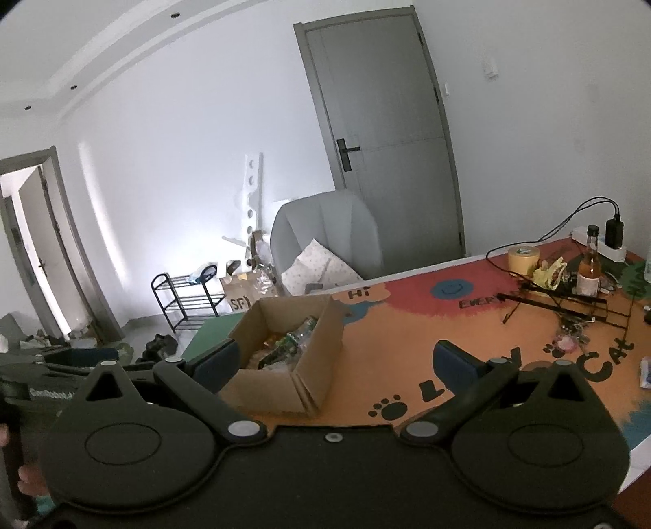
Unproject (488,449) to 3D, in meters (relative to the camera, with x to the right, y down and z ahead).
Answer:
(0.030, 0.035, 0.046)

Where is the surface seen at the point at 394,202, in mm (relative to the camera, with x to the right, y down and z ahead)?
(434, -470, 2109)

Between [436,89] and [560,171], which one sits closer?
[560,171]

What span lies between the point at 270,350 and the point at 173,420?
0.489 meters

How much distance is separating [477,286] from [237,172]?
74.58 inches

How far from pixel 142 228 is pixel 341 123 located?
183.5cm

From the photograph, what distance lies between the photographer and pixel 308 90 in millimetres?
1832

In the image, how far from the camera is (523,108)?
36.31 inches

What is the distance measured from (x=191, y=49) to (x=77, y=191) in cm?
165.6

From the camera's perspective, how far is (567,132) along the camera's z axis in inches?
27.91

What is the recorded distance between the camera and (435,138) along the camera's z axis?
1921mm

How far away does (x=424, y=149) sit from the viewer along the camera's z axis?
195.5 cm

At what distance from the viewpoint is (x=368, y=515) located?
0.035 metres

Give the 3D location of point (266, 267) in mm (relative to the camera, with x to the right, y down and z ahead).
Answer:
(-448, -6, 2007)

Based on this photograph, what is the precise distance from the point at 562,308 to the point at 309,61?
206.6 cm

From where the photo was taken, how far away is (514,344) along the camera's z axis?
16.72 inches

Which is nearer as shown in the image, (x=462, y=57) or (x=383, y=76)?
(x=462, y=57)

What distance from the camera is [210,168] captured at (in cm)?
203.6

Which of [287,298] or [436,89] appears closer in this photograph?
[287,298]

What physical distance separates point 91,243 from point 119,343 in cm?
99.8

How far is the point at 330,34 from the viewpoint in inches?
65.21

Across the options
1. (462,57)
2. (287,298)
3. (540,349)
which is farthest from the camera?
(462,57)

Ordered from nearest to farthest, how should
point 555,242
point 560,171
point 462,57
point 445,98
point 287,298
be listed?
point 287,298
point 555,242
point 560,171
point 462,57
point 445,98
